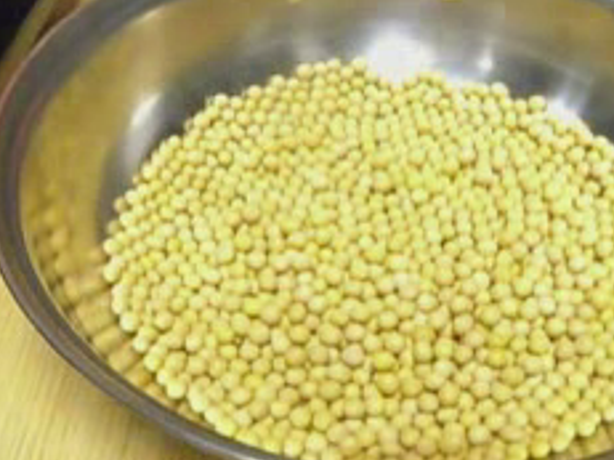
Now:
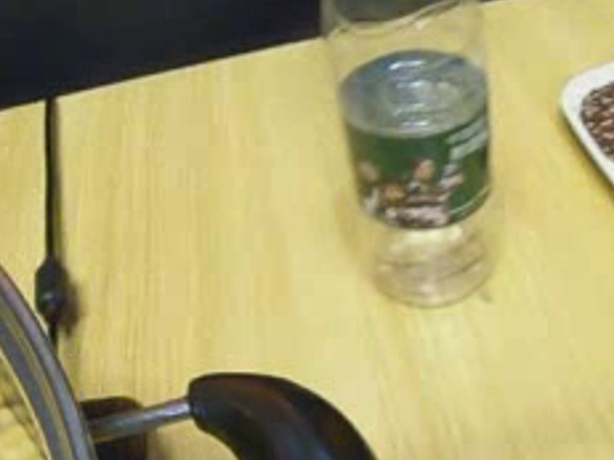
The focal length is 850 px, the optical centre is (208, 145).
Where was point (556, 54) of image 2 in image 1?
out of view
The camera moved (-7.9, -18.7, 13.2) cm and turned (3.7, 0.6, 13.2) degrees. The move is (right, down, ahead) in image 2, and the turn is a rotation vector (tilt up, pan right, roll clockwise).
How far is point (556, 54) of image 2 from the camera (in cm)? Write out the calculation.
Same point in image 1: out of view, so can't triangulate
Depth ≈ 49.1 cm
